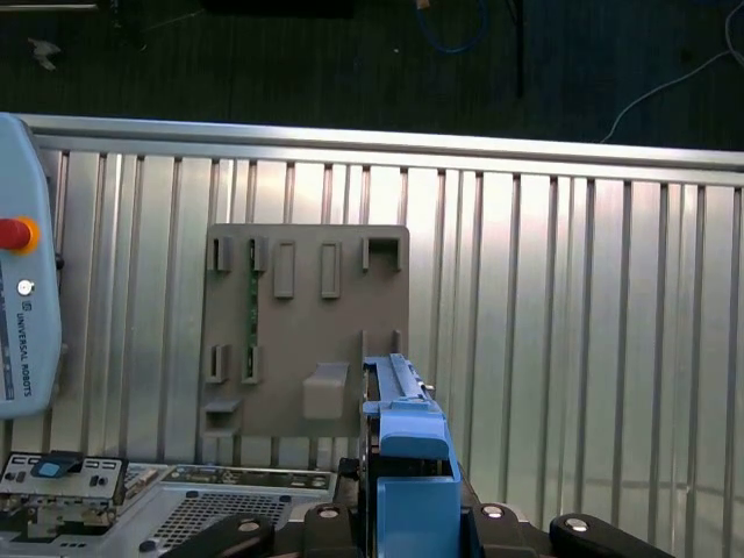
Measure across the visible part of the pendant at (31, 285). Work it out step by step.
Physical size ≈ 26.7 cm
Endpoints: (31, 137), (31, 414)
Size in the image = 414 − 137 = 277 px
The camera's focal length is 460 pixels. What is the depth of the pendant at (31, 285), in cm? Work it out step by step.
Depth = focal length × physical size / size in the image = 460 × 26.7 / 277 = 44.3 cm
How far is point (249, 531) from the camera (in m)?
0.098
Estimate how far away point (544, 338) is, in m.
0.481
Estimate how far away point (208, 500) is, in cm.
38.9
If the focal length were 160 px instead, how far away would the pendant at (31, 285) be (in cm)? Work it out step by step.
Depth = focal length × physical size / size in the image = 160 × 26.7 / 277 = 15.4 cm
